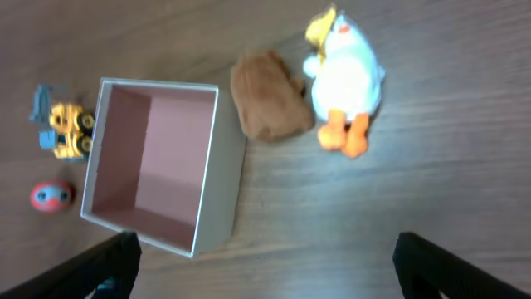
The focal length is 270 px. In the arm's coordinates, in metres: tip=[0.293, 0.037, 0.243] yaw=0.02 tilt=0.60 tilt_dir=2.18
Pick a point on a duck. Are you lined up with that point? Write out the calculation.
Duck: at (343, 67)
Going straight down, the gripper lands at: (336, 189)
Gap right in the image: about 0.015 m
Gap up in the image: about 0.129 m
Image right, in the arm's axes = (cos(yaw), sin(yaw)) = (cos(0.02), sin(0.02)) = (1.000, 0.020)
Image up, in the arm's axes = (-sin(yaw), cos(yaw)) = (-0.020, 1.000)
Move = gap right * image right + gap up * image up = 0.015 * (1.000, 0.020) + 0.129 * (-0.020, 1.000) = (0.012, 0.129) m
Goal = tip + move = (0.293, 0.037) + (0.012, 0.129) = (0.305, 0.166) m
Length of the move = sqrt(0.012^2 + 0.129^2) = 0.130 m
Lined up (within 0.02 m)? 0.130 >= 0.02, so no
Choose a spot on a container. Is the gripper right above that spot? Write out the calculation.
Container: at (168, 152)
Going straight down, the gripper lands at: (336, 189)
Gap right in the image: about -0.261 m
Gap up in the image: about 0.048 m
Image right, in the arm's axes = (cos(yaw), sin(yaw)) = (cos(0.02), sin(0.02)) = (1.000, 0.020)
Image up, in the arm's axes = (-sin(yaw), cos(yaw)) = (-0.020, 1.000)
Move = gap right * image right + gap up * image up = -0.261 * (1.000, 0.020) + 0.048 * (-0.020, 1.000) = (-0.262, 0.043) m
Goal = tip + move = (0.293, 0.037) + (-0.262, 0.043) = (0.031, 0.080) m
Length of the move = sqrt((-0.262)^2 + 0.043^2) = 0.266 m
Lined up (within 0.02 m)? 0.266 >= 0.02, so no
